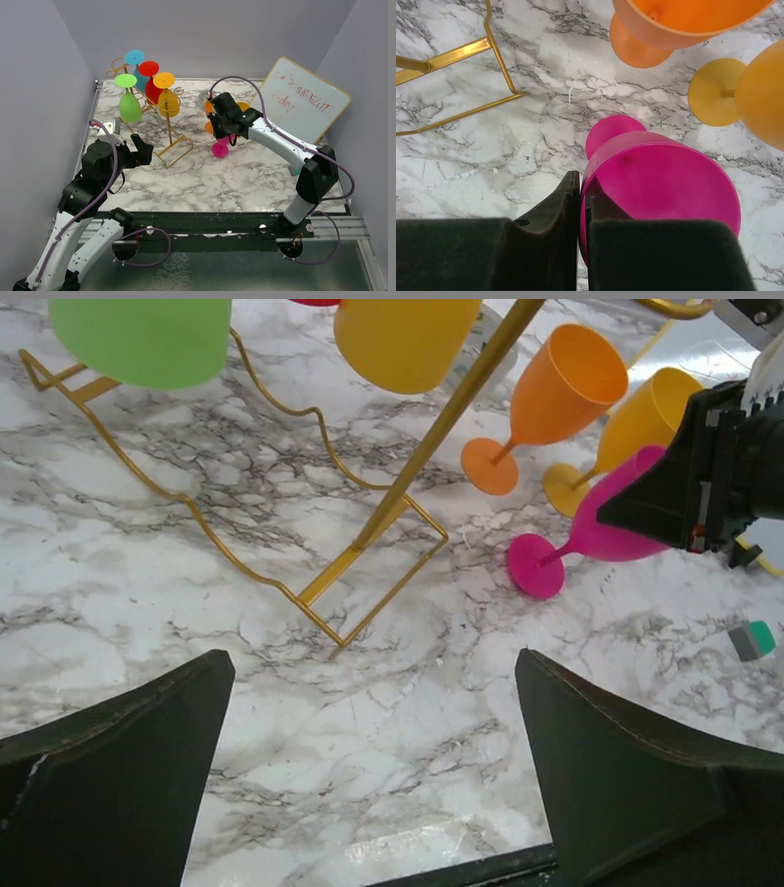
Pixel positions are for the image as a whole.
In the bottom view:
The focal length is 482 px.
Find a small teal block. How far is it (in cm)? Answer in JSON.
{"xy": [751, 641], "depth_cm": 60.1}
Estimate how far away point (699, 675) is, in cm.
57.8
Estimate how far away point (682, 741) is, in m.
0.077
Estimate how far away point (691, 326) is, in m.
0.582
